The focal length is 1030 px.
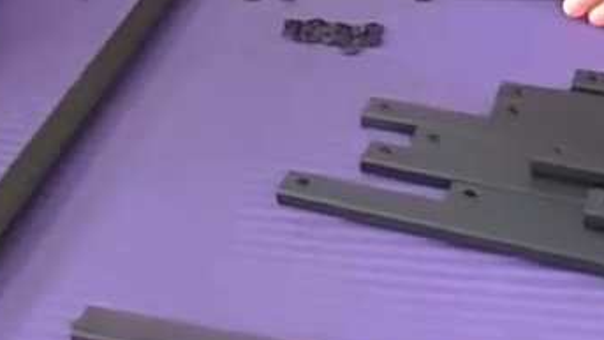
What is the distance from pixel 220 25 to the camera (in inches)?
27.28

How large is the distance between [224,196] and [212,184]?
0.012 metres

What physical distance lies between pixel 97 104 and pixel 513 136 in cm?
23.9

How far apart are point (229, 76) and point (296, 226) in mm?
149

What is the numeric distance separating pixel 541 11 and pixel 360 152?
0.197 m

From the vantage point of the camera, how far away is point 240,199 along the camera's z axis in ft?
1.773

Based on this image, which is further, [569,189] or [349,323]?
[569,189]

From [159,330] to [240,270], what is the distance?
0.055 meters

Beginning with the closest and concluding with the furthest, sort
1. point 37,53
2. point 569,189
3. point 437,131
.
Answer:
point 569,189 < point 437,131 < point 37,53

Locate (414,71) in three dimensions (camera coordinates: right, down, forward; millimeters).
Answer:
(69, -61, 641)

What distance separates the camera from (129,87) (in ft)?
2.041

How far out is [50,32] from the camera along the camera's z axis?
679mm

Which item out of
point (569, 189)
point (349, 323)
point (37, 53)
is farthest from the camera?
point (37, 53)

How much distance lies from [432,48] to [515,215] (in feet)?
0.576

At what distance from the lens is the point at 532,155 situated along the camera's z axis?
0.554m

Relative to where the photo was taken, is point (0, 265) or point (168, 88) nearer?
point (0, 265)

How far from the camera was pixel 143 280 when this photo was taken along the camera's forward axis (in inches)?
19.47

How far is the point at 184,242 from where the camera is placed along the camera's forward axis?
51.6 cm

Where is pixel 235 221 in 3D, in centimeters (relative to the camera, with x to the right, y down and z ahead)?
(-3.4, 2.6, 52.9)

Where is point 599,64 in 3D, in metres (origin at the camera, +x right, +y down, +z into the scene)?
(0.183, -0.065, 0.647)

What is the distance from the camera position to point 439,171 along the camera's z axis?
55.3 centimetres

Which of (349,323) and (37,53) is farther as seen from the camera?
(37,53)

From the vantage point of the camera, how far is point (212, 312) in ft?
1.566
